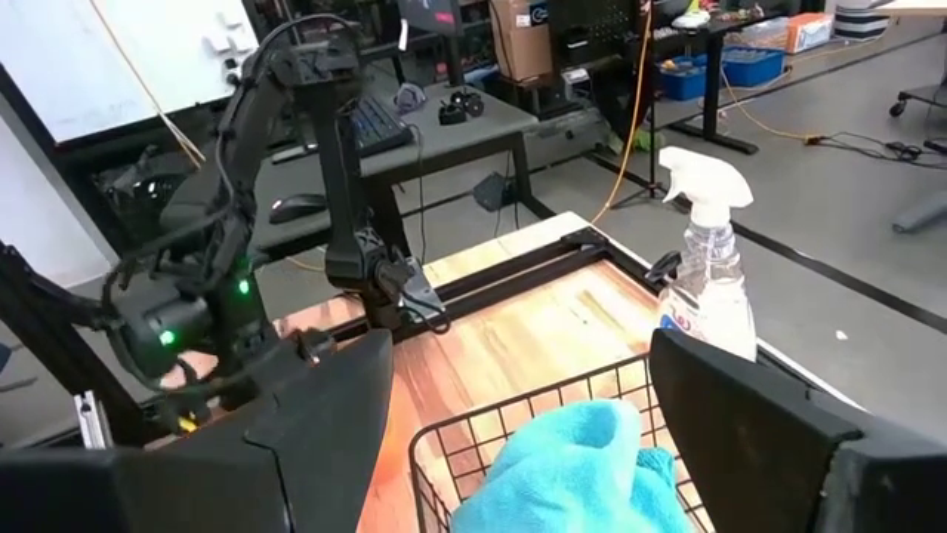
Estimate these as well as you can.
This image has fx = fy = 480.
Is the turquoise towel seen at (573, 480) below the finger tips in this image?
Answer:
Yes.
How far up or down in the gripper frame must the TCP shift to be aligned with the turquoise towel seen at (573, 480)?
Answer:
Down 8.7 inches.
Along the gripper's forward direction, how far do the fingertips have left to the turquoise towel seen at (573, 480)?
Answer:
7.3 inches.
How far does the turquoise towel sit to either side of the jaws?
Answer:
Right 2.2 inches.
